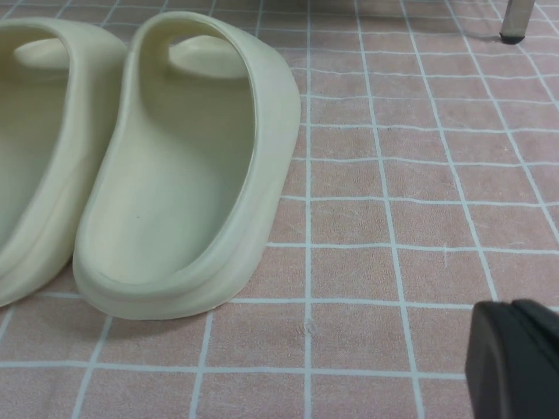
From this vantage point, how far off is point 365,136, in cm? 38.3 centimeters from the camera.
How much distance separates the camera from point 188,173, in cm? Approximately 31.9 centimeters.
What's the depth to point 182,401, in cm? Around 23.6 centimeters.
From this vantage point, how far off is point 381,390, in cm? It's about 23.8 centimeters away.
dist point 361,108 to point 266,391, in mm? I'd say 247 millimeters.
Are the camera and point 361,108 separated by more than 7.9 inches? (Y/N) Y
